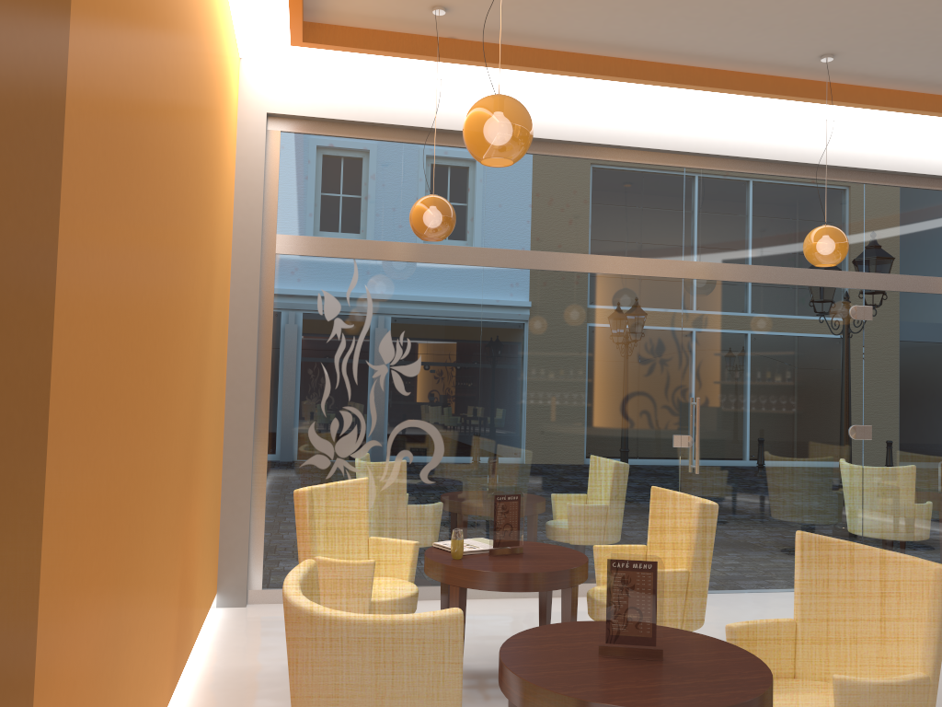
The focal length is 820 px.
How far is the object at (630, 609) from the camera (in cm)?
269.8
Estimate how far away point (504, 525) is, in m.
4.345
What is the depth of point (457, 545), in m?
4.175
